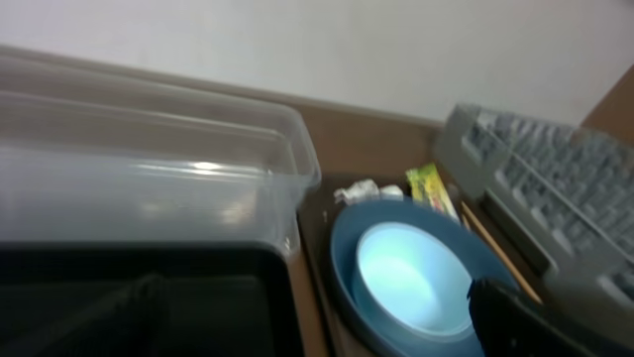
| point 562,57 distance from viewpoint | 29.1 inches |
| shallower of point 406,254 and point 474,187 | point 406,254 |
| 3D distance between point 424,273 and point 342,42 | 16.9 inches |
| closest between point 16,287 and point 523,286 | point 16,287 |
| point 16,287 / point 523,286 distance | 19.9 inches |
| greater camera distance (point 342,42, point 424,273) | point 342,42 |
